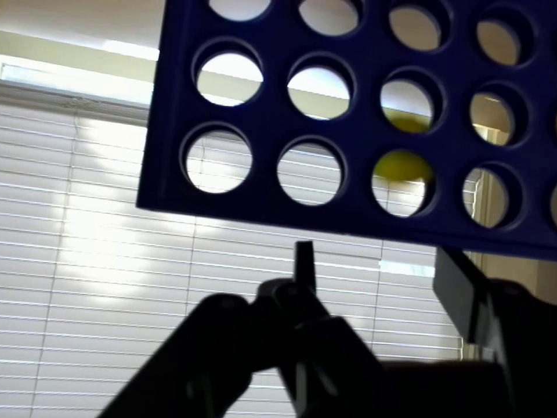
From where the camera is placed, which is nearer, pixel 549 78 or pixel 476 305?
pixel 476 305

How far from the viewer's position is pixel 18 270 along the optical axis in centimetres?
66.0

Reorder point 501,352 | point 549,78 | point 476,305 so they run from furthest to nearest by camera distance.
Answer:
point 549,78, point 476,305, point 501,352

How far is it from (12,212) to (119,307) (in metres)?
0.214

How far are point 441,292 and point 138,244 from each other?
60.8cm

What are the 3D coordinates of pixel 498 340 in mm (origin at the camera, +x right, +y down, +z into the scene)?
(51, 30, 95)

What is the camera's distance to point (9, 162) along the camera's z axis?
67.3cm

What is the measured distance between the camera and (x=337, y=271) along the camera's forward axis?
74.8 cm

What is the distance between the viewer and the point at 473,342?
135 mm

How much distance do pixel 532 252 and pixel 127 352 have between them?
2.133ft

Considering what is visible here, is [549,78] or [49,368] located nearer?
[549,78]

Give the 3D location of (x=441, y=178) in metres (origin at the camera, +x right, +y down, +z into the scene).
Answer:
(0.062, -0.012, 0.158)

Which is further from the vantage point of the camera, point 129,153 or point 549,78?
point 129,153

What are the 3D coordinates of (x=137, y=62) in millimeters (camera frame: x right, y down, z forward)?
(-236, -247, 733)

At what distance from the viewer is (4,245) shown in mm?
660

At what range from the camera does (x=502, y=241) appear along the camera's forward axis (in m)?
0.159

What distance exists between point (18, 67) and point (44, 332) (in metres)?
0.427

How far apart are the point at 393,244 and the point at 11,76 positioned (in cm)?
70.1

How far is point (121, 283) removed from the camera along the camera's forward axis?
685mm

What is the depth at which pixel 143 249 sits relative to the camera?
2.281ft

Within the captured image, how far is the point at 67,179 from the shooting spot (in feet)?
2.246

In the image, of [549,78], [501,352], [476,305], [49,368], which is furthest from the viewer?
[49,368]

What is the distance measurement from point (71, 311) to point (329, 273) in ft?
1.363
